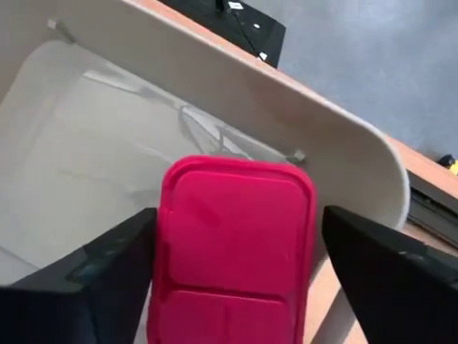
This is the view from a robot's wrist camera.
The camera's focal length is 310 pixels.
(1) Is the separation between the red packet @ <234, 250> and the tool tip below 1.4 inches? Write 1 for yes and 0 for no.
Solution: 1
